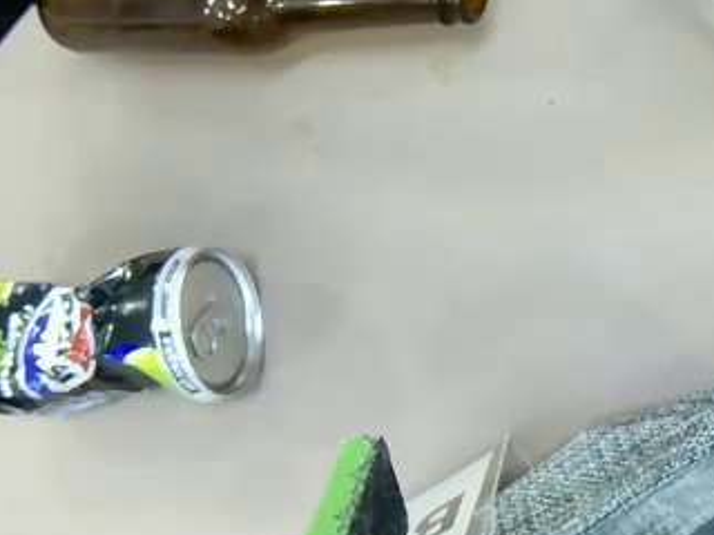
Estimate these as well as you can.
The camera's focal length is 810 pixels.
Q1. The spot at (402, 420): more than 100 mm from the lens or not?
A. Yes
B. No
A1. A. Yes

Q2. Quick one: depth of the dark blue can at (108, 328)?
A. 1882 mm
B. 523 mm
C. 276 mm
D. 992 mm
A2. C. 276 mm

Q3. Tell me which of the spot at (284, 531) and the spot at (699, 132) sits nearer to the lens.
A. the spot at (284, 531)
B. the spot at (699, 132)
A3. B. the spot at (699, 132)

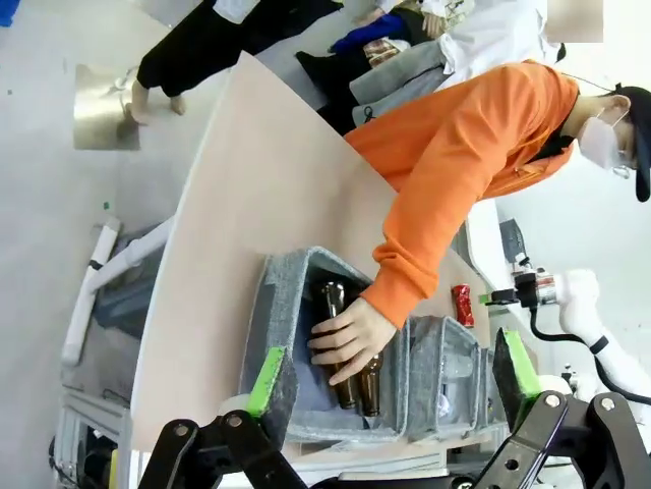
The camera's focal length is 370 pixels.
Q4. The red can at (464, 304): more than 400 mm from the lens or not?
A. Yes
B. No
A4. A. Yes

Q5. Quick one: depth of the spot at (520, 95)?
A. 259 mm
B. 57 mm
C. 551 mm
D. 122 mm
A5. C. 551 mm

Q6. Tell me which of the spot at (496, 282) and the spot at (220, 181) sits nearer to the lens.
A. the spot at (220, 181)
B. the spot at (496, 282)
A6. A. the spot at (220, 181)

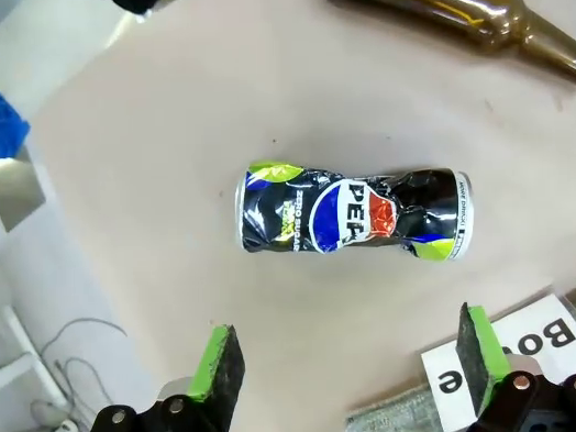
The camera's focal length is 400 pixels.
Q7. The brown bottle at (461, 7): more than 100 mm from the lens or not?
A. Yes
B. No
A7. A. Yes

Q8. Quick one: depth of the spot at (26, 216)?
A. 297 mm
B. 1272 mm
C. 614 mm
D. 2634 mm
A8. B. 1272 mm

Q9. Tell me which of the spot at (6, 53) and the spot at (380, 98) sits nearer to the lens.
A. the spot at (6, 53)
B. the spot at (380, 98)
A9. B. the spot at (380, 98)

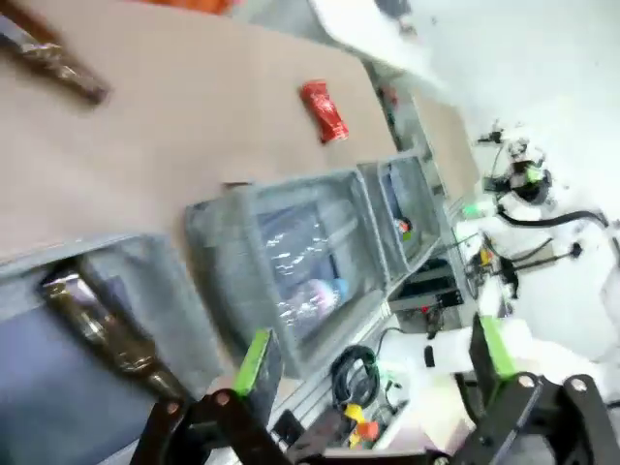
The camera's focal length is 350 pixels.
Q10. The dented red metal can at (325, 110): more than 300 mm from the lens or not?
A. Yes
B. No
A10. A. Yes

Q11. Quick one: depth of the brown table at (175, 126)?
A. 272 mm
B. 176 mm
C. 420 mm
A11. C. 420 mm

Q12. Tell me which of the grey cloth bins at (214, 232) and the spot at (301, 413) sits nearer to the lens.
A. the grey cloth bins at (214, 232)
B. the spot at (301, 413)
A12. A. the grey cloth bins at (214, 232)

